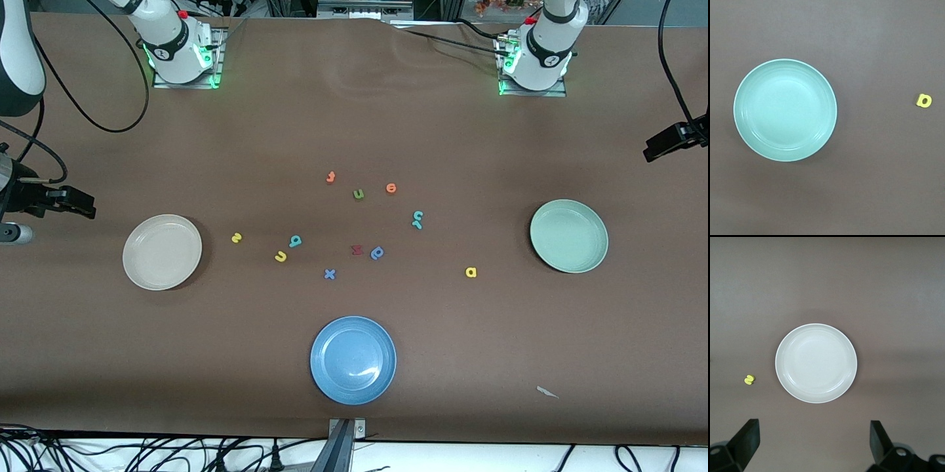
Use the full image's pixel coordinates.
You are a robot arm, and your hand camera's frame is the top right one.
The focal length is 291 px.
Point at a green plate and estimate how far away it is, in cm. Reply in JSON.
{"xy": [784, 109], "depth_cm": 57.0}
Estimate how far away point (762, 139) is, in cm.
58.1
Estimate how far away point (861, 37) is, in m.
0.539
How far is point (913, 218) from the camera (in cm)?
61.4
